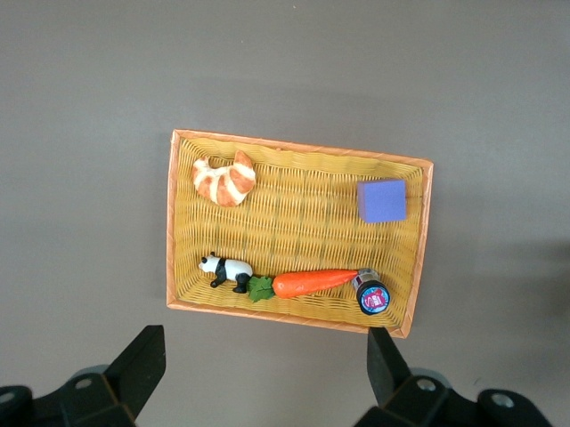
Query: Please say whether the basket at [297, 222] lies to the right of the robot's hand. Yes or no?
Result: yes
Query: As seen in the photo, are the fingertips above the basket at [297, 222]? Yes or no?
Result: no
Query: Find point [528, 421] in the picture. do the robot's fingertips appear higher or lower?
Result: higher
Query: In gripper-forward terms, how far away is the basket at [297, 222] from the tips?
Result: 42.8 cm
